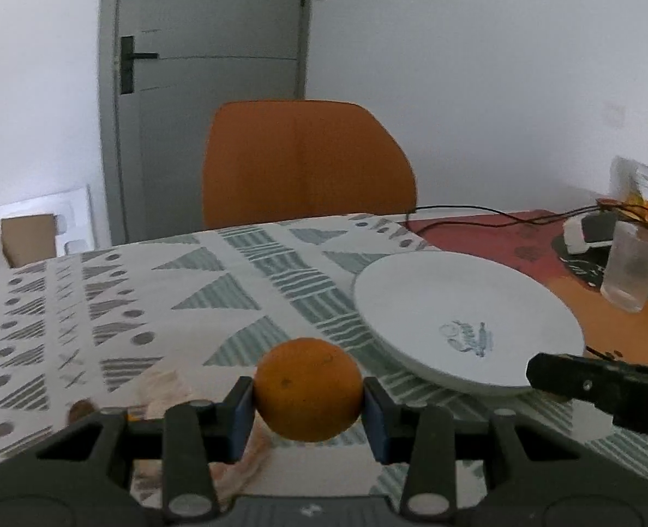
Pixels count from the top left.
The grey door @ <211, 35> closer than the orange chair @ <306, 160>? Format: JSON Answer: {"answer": false}
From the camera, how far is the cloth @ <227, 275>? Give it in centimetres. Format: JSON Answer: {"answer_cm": 40.9}
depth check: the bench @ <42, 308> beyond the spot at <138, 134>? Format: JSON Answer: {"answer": false}
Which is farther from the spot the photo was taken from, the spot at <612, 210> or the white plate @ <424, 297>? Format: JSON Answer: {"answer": "spot at <612, 210>"}
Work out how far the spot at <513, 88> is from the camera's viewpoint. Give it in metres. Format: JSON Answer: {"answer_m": 0.857}
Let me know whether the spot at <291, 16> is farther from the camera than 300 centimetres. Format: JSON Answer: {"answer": false}
